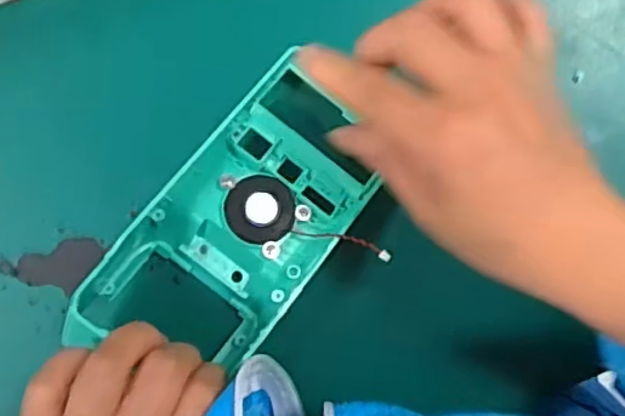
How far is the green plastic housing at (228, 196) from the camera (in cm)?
34.6
